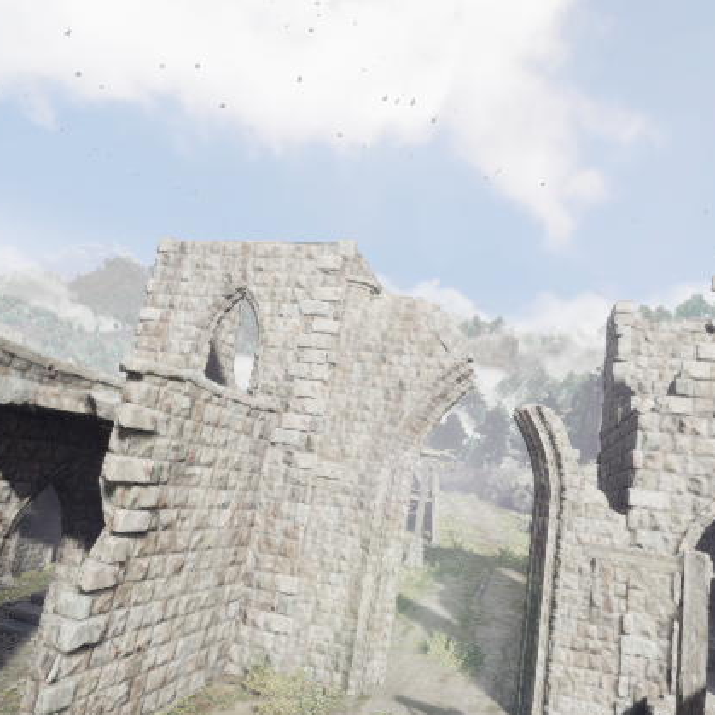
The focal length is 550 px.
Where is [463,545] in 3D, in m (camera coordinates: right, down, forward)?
(5.49, 9.77, 27.52)

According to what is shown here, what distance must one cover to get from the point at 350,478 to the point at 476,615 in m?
8.29

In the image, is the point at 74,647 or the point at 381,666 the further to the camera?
the point at 381,666

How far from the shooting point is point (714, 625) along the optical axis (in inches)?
570

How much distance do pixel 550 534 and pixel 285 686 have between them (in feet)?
21.5

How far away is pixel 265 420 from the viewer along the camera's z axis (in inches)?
524

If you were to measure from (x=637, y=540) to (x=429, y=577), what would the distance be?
1236cm

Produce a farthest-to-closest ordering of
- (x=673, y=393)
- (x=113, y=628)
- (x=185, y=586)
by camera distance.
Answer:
(x=673, y=393), (x=185, y=586), (x=113, y=628)

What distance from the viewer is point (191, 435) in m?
10.6

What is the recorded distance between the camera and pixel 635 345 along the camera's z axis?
17281mm

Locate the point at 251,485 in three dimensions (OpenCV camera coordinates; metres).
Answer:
(-2.47, 3.06, 12.90)

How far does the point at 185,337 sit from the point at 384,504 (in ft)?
23.4

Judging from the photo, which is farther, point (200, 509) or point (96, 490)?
point (96, 490)

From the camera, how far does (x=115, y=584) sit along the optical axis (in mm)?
8983

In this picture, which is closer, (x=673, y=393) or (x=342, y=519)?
(x=673, y=393)

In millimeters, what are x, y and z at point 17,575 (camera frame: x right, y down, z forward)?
(-12793, 8337, 20991)

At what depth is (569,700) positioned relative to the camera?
418 inches

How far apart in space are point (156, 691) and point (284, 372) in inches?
285

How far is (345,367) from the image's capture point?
1379 cm

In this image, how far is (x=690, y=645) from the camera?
6.38 meters

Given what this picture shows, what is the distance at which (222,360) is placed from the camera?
19048mm

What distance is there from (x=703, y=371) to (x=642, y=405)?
1476 millimetres

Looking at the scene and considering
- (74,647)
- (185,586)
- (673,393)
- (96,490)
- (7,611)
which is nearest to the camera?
(74,647)
